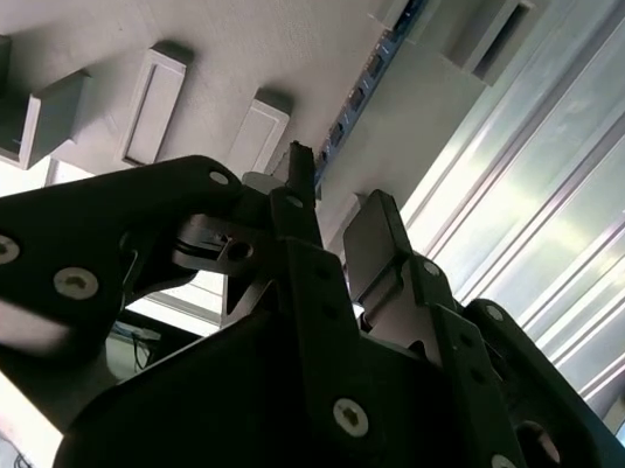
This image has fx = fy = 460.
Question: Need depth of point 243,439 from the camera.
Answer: 6.4 cm

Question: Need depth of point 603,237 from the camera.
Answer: 25.4 cm

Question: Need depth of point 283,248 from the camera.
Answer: 9.8 cm

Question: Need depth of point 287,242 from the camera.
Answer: 9.7 cm

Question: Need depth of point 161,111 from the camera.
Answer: 20.0 cm

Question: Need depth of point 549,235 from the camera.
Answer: 25.3 cm

